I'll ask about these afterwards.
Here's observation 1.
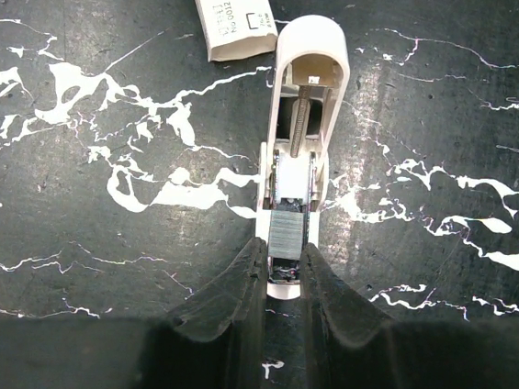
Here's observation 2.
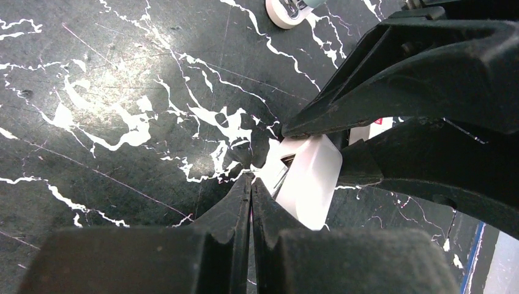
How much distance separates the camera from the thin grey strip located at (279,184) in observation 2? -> About 5.8 inches from the camera.
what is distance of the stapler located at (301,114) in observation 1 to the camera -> It's 5.3 inches away.
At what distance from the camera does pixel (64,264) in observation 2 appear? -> It's 1.2 inches away.
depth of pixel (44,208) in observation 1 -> About 7.0 inches.
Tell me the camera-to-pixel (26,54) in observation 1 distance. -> Its depth is about 7.1 inches.
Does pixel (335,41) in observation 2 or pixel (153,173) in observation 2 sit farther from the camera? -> Pixel (335,41) in observation 2, by depth.
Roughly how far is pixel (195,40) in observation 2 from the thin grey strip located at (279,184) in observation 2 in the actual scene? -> I'd say 3.6 inches.
